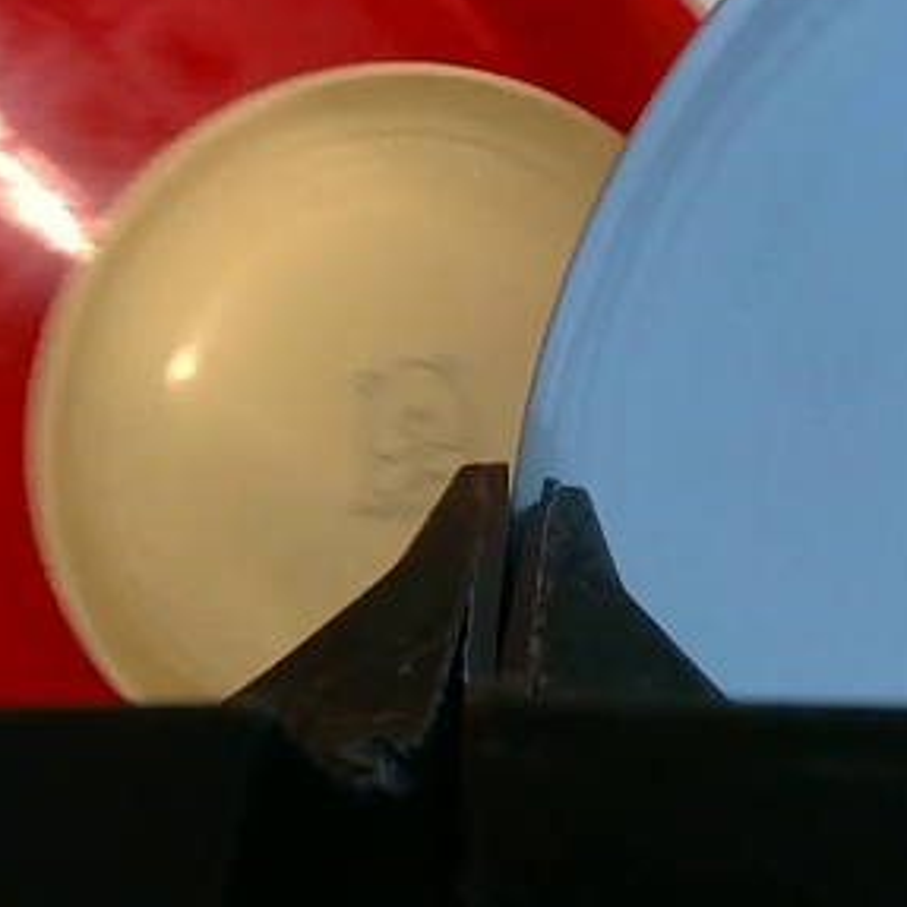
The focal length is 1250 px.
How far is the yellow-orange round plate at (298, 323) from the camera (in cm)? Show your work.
Physical span ≈ 17.0 cm
Edges: (47, 563), (563, 101)
Span in pixels = sqrt((563 - 47)^2 + (563 - 101)^2) = 693 px
Depth = focal length * physical span / span in pixels = 1250 * 17.0 / 693 = 30.7 cm
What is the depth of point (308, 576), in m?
0.330
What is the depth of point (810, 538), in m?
0.171
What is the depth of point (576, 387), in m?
0.142
